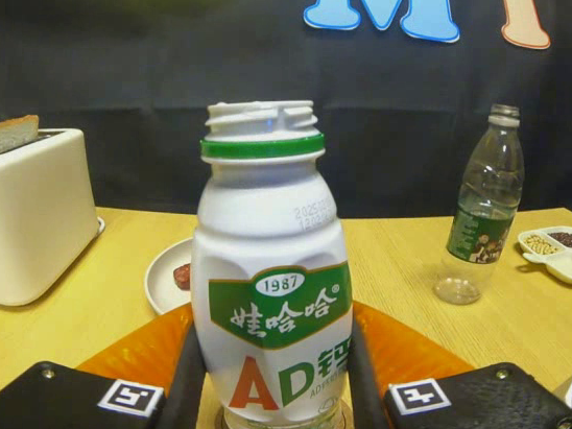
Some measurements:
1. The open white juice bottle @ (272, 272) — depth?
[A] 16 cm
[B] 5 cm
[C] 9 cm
C
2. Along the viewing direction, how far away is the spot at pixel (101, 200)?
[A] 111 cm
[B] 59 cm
B
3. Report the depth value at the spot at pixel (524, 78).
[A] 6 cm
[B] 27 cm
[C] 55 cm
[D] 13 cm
C
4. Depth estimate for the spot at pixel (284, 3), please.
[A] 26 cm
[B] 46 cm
B
